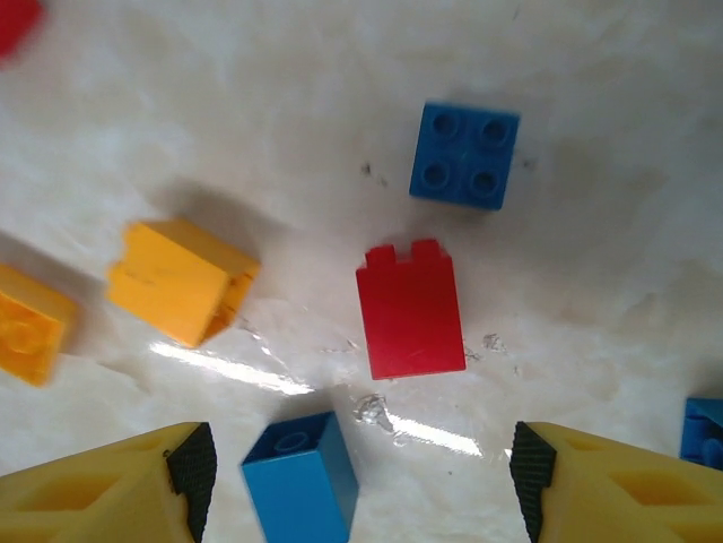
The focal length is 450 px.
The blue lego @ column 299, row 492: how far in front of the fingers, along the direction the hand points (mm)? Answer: Roughly 41 mm.
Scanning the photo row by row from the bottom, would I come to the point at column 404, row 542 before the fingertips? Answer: Yes.
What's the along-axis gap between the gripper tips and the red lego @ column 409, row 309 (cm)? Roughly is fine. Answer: Roughly 6 cm.
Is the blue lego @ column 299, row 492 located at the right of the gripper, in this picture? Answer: No.
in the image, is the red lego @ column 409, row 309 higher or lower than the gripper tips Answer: Higher.
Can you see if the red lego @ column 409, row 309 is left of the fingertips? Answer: No.
